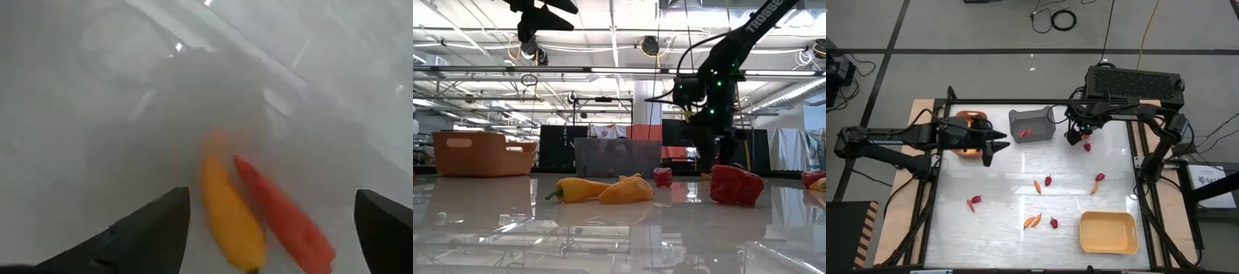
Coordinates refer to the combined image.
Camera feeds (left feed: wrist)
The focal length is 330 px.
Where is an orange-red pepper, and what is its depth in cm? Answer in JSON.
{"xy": [289, 232], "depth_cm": 12.1}
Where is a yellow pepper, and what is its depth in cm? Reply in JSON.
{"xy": [227, 220], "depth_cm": 11.2}
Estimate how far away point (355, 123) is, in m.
0.130
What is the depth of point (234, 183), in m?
0.127
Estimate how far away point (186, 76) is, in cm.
12.1
